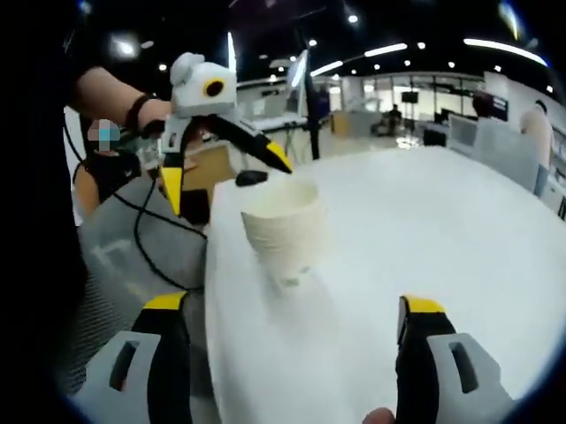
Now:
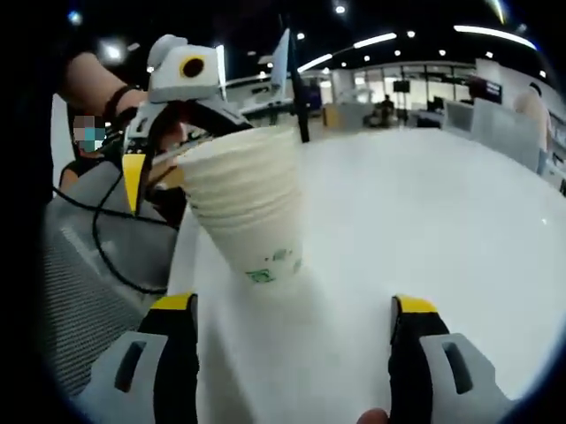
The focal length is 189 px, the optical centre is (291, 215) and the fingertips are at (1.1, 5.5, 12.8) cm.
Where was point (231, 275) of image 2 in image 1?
[255, 279]
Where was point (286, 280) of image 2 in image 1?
[304, 283]
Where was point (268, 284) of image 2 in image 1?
[288, 287]
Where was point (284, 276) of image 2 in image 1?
[303, 280]
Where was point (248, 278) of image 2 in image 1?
[270, 282]
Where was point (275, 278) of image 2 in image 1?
[295, 282]
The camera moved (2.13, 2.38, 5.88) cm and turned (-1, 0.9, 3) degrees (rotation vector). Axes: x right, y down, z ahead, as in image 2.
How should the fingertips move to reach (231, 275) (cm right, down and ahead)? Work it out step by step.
Match in image 1: (255, 279)
Lens distortion: too large to triangulate
Depth by eye ≈ 16.5 cm
Right of the camera ≈ -5.7 cm
Down from the camera ≈ 5.6 cm
Offset = (right, down, depth) - fingertips = (-5.7, 5.6, 16.5) - (1.1, 5.5, 12.8) = (-6.8, 0.1, 3.7) cm
If I closed now, would that point be between the fingertips? no
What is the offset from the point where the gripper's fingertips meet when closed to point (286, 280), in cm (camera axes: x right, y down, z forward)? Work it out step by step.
Match in image 1: (304, 283)
Lens distortion: too large to triangulate
Depth by eye ≈ 14.5 cm
Right of the camera ≈ -0.5 cm
Down from the camera ≈ 5.2 cm
Offset = (right, down, depth) - fingertips = (-0.5, 5.2, 14.5) - (1.1, 5.5, 12.8) = (-1.6, -0.3, 1.7) cm
If I closed now, would that point be between the fingertips? no
